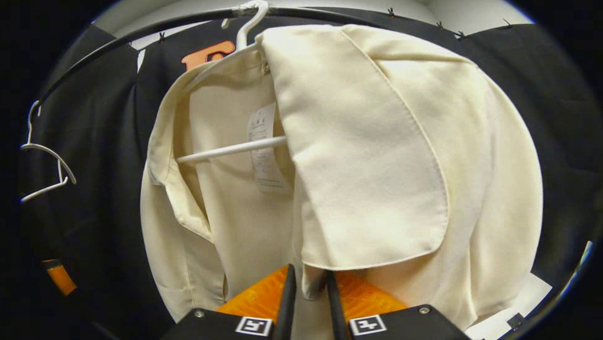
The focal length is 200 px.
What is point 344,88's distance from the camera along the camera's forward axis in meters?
0.097

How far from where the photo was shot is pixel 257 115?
17.5 cm

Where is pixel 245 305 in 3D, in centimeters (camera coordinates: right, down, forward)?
(-2.9, 7.8, 7.5)

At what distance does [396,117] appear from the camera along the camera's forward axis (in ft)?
0.286

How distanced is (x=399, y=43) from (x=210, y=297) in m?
0.417

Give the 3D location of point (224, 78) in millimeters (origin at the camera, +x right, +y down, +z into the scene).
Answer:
(-82, -109, 176)

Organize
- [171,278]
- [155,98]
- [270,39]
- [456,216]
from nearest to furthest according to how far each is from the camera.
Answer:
[456,216] < [270,39] < [171,278] < [155,98]

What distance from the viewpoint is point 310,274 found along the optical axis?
102mm

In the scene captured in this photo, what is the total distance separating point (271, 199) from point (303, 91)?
11.3 centimetres

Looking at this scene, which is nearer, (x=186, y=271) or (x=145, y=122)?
(x=186, y=271)

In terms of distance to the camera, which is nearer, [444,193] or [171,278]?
[444,193]

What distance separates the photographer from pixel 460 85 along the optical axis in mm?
73

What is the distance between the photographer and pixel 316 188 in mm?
96

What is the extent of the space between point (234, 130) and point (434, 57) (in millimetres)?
185

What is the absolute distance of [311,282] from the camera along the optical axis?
4.06 inches

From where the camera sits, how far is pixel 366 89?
9.3 centimetres

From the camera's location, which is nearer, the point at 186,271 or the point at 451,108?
the point at 451,108

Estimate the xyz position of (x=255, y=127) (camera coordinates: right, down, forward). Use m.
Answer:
(-0.043, -0.045, 0.173)

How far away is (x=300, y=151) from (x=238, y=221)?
0.416ft

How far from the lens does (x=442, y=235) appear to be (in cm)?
7.3

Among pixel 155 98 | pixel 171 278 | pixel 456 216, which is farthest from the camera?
pixel 155 98

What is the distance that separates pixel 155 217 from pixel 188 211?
94 millimetres

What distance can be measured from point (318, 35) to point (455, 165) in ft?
0.403
